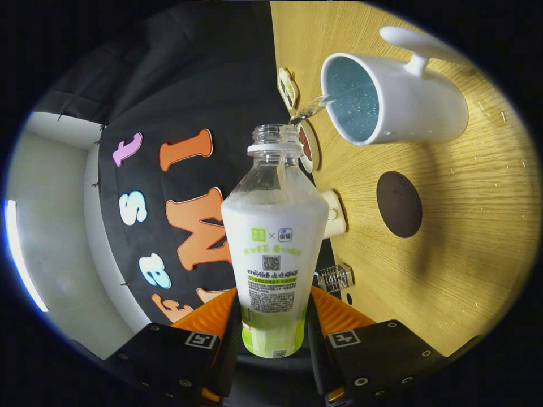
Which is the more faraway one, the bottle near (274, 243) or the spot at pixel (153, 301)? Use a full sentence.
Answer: Of the bottle near (274, 243) and the spot at pixel (153, 301), the one sitting further away is the spot at pixel (153, 301).
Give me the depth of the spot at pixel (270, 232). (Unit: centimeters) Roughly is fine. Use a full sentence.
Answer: The range from the camera to the spot at pixel (270, 232) is 8 centimeters.
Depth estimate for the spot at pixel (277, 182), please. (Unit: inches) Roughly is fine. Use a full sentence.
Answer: From the lens, the spot at pixel (277, 182) is about 4 inches away.
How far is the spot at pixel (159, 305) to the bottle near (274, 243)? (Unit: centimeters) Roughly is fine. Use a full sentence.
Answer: The actual distance between the spot at pixel (159, 305) and the bottle near (274, 243) is close to 119 centimeters.
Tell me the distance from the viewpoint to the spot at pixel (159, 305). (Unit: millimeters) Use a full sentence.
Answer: From the lens, the spot at pixel (159, 305) is about 792 millimeters away.
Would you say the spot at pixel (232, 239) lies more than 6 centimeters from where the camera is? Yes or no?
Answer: Yes
